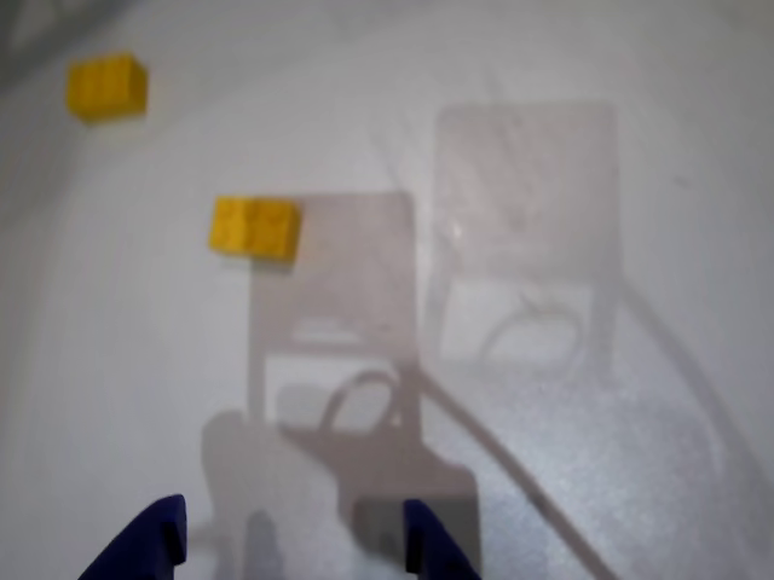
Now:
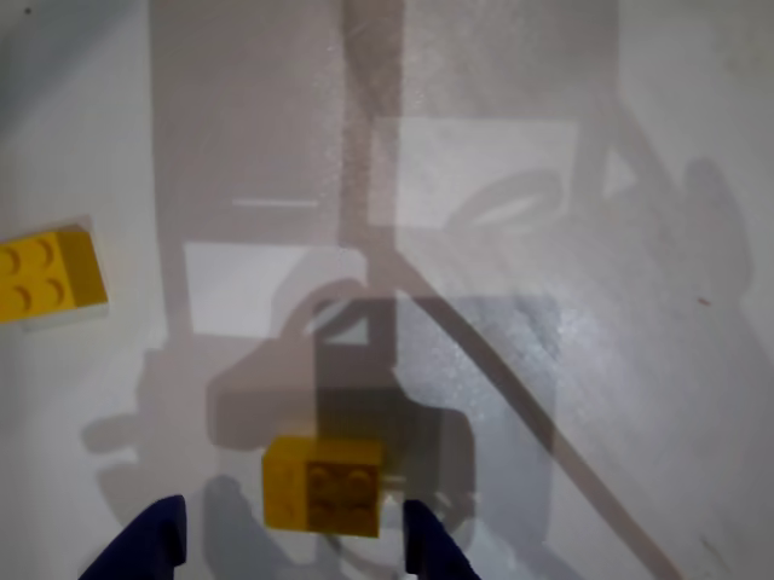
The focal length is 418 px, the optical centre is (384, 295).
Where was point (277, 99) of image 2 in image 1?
out of view
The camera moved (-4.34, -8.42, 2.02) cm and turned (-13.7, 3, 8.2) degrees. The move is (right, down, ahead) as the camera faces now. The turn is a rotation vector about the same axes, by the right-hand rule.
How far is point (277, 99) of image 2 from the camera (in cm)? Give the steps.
In image 1: out of view, so can't triangulate
Depth ≈ 8.8 cm
